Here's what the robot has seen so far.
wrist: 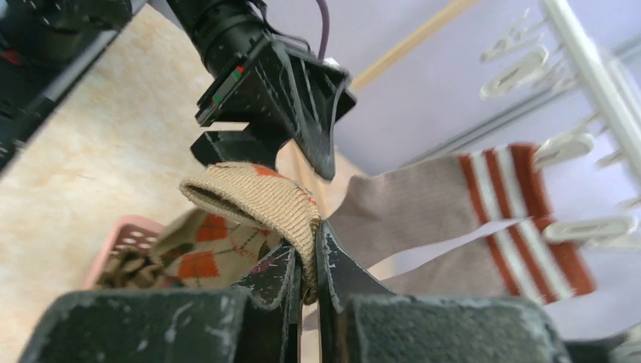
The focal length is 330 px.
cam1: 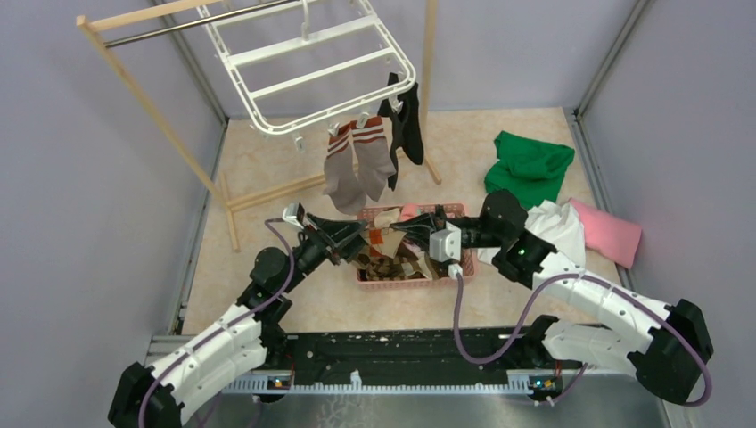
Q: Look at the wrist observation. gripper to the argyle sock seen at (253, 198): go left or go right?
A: left
